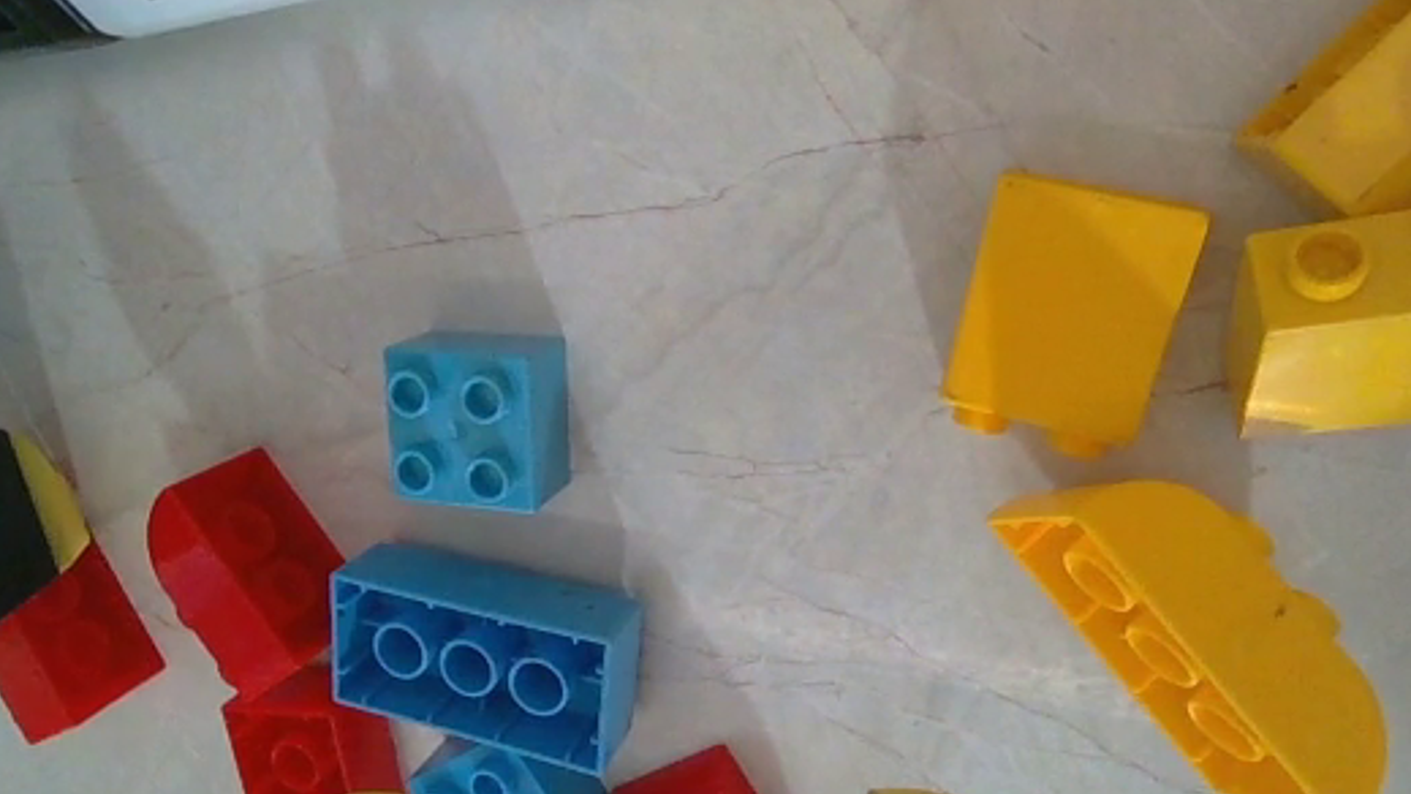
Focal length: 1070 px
Q1. Counting sideways only, which of the blue lego located at (474, 398) or the yellow lego located at (1167, 583) sits farther from the left side of the frame?
A1. The yellow lego.

Q2. To pan the camera from the blue lego located at (474, 398) toward the yellow lego located at (1167, 583), which way should it turn, left or right?
A2. Right.

